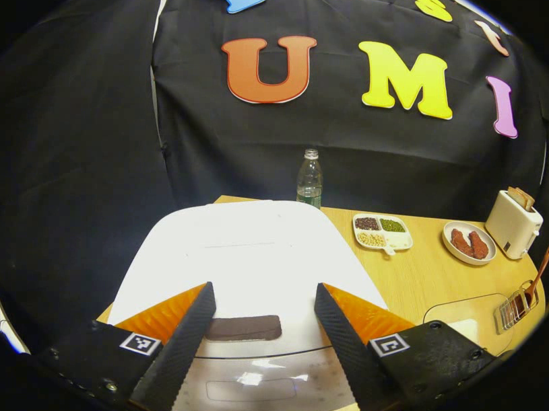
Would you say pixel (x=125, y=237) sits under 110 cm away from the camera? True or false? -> true
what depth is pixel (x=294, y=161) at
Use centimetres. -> 65.6 cm
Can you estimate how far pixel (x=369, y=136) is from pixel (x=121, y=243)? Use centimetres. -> 93.2 cm
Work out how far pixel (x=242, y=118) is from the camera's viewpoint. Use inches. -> 23.9 in
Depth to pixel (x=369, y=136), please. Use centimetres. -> 58.4 cm
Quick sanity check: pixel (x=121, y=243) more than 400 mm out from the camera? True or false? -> true
